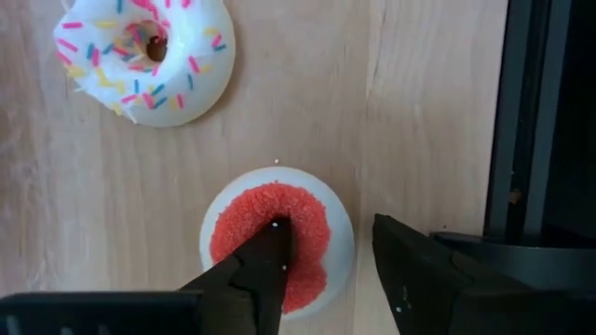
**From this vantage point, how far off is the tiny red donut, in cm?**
Around 9.1 centimeters

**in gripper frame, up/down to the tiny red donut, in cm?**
1.6 centimeters up

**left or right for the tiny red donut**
Left

